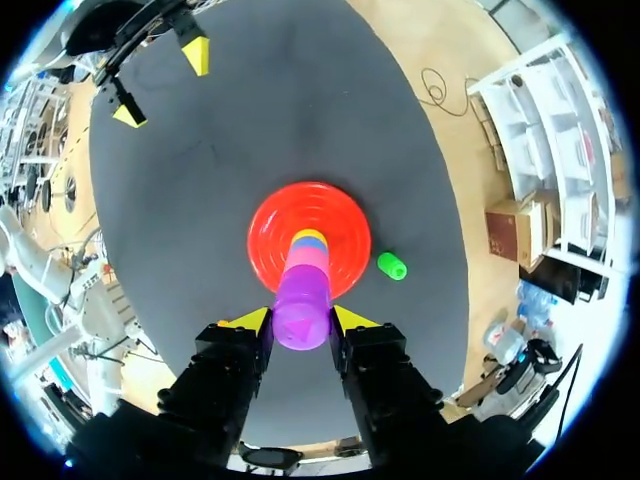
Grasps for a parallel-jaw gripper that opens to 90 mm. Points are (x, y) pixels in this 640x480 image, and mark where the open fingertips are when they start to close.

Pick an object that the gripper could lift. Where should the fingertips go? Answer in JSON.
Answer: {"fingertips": [[379, 276], [401, 251]]}

